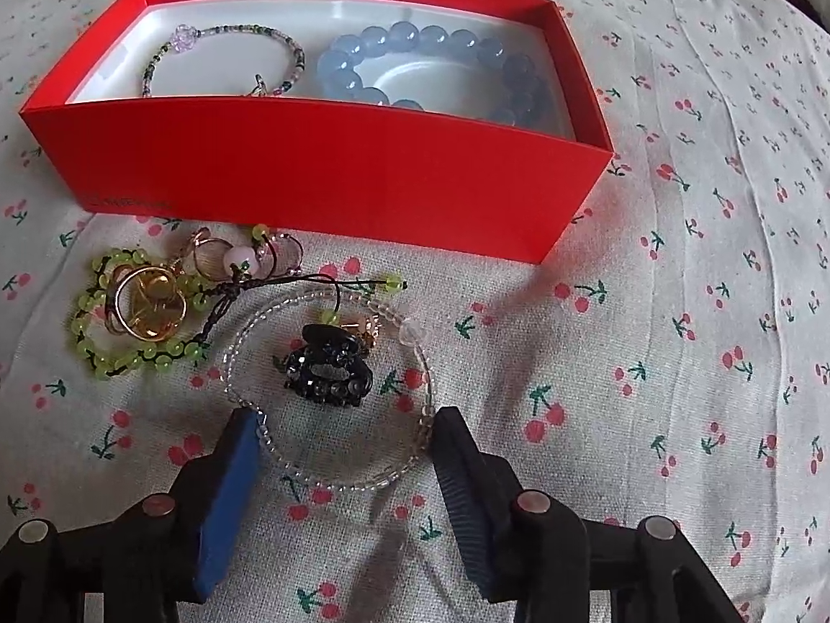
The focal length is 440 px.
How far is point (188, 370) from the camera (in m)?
0.131
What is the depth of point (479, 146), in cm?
10.3
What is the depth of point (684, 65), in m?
0.190
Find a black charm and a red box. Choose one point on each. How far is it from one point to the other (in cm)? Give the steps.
Black charm: at (327, 371), depth ~ 12.2 cm
Red box: at (348, 169), depth ~ 11.9 cm
Difference across the image ~ 5.6 cm
Depth difference = 12.2 - 11.9 = 0.3 cm
Distance = sqrt(difference across the image**2 + depth difference**2) = sqrt(5.6**2 + 0.3**2) = 5.6 cm
